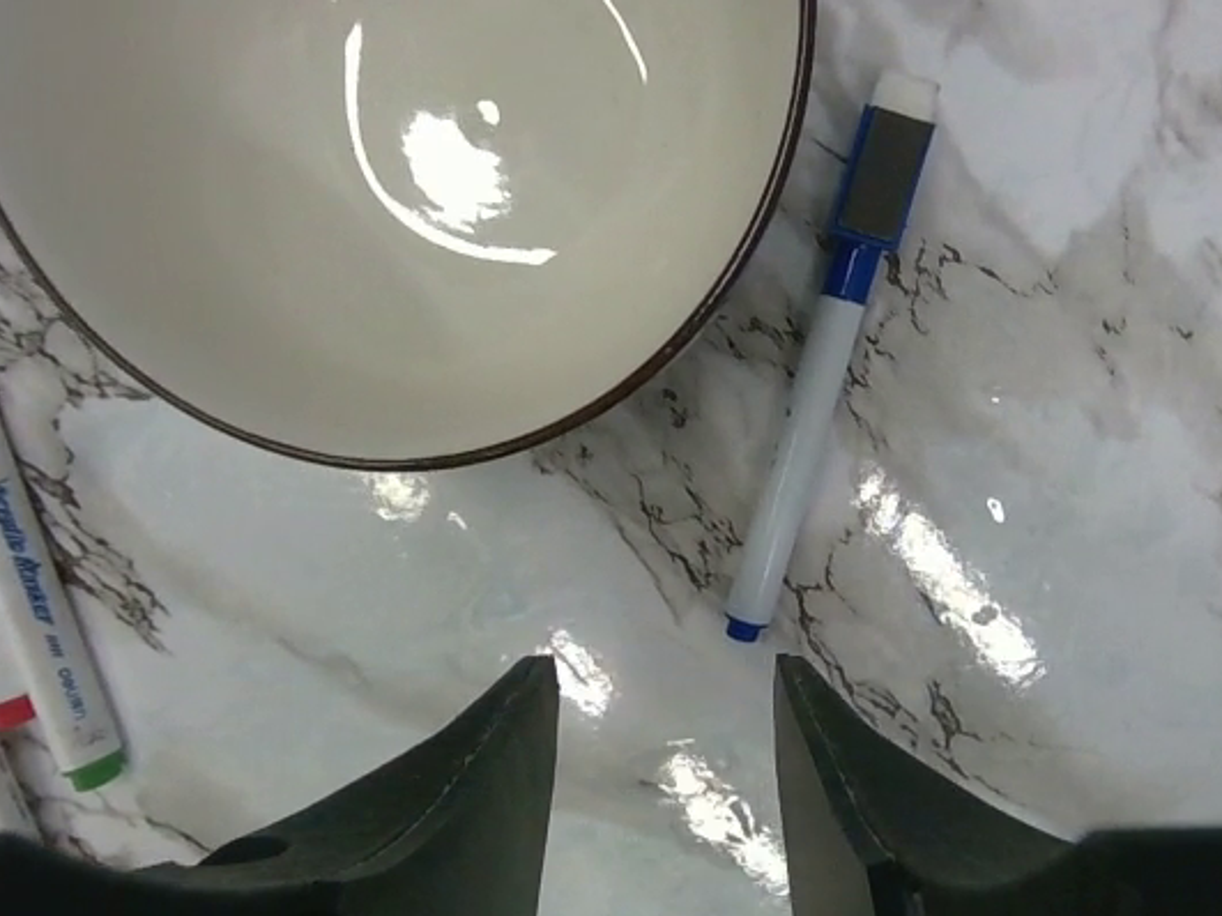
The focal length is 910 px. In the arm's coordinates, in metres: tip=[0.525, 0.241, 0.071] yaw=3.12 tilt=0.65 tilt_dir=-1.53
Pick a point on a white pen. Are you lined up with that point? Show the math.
White pen: at (896, 127)
Where the gripper would land if it went straight down: (683, 599)
Gap right in the image ≈ 0.040 m
Gap up in the image ≈ 0.090 m
Image right, in the arm's axes = (cos(yaw), sin(yaw)) = (cos(3.12), sin(3.12)) = (-1.000, 0.022)
Image up, in the arm's axes = (-sin(yaw), cos(yaw)) = (-0.022, -1.000)
Move = gap right * image right + gap up * image up = 0.040 * (-1.000, 0.022) + 0.090 * (-0.022, -1.000) = (-0.042, -0.089) m
New position = tip + move = (0.525, 0.241) + (-0.042, -0.089) = (0.483, 0.152) m
Distance to move = sqrt((-0.042)^2 + (-0.089)^2) = 0.098 m
Lined up (within 0.02 m)? 0.098 >= 0.02, so no
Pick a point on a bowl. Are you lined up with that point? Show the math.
Bowl: at (376, 231)
Where the gripper would land if it went straight down: (683, 599)
Gap right in the image ≈ -0.057 m
Gap up in the image ≈ 0.076 m
Image right, in the arm's axes = (cos(yaw), sin(yaw)) = (cos(3.12), sin(3.12)) = (-1.000, 0.022)
Image up, in the arm's axes = (-sin(yaw), cos(yaw)) = (-0.022, -1.000)
Move = gap right * image right + gap up * image up = -0.057 * (-1.000, 0.022) + 0.076 * (-0.022, -1.000) = (0.055, -0.077) m
New position = tip + move = (0.525, 0.241) + (0.055, -0.077) = (0.580, 0.164) m
Distance to move = sqrt(0.055^2 + (-0.077)^2) = 0.095 m
Lined up (within 0.02 m)? 0.095 >= 0.02, so no
